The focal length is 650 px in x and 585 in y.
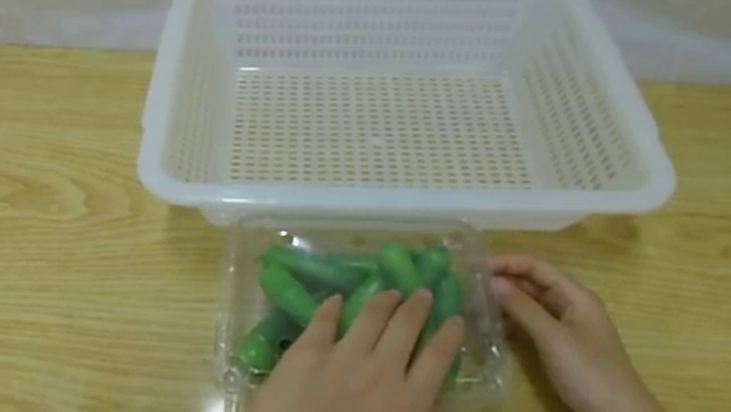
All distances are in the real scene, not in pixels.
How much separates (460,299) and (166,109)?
0.25m

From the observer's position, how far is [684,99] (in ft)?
2.04

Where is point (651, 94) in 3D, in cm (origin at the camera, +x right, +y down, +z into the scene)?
(26.6, -11.7, 63.0)

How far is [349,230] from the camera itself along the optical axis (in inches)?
17.15

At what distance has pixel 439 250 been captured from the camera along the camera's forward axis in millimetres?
456

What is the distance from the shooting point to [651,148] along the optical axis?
44.7 cm

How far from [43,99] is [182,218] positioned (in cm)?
19.8

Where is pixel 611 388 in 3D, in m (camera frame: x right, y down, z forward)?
(0.137, 0.111, 0.407)

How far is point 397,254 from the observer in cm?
43.6

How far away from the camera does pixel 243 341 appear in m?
0.39

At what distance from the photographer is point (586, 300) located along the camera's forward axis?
1.411 ft

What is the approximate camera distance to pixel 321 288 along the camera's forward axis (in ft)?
1.44

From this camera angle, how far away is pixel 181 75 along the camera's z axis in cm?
48.2

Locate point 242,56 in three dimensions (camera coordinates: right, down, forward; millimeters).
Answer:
(-116, -154, 589)
